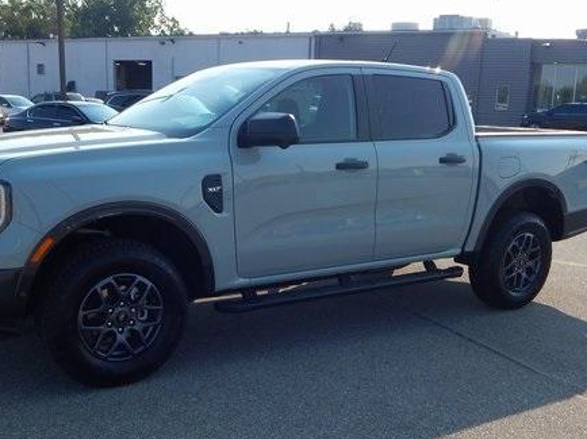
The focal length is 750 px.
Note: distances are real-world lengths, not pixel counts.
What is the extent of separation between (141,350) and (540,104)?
4151 centimetres

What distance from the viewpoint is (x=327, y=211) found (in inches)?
200

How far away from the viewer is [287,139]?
4582 millimetres

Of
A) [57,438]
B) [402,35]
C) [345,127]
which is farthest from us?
[402,35]

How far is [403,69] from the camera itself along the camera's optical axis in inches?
227

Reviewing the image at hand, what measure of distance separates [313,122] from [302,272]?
103cm

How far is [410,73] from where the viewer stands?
19.0 feet

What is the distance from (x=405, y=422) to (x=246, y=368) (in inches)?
46.8

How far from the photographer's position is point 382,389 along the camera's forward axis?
4.50 m

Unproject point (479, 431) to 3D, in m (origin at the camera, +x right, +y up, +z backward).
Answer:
(1.00, -1.14, -3.99)

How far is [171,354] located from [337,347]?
1.25 metres

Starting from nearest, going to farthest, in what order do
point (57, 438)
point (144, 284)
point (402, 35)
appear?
point (57, 438) < point (144, 284) < point (402, 35)

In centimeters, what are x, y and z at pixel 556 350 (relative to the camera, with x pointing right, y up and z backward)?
(187, -94, -533)

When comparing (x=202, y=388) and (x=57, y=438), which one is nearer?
(x=57, y=438)

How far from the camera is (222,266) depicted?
4696mm

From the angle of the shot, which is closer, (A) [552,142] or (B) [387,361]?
(B) [387,361]

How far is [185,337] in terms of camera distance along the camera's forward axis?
17.7ft

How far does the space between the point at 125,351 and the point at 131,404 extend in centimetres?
36

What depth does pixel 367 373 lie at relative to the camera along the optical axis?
476 cm

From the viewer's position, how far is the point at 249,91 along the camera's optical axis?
16.3ft

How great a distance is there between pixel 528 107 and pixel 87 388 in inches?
1620

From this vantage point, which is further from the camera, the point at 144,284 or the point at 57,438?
the point at 144,284

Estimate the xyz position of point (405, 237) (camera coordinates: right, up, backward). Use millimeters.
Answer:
(826, -132, -5552)
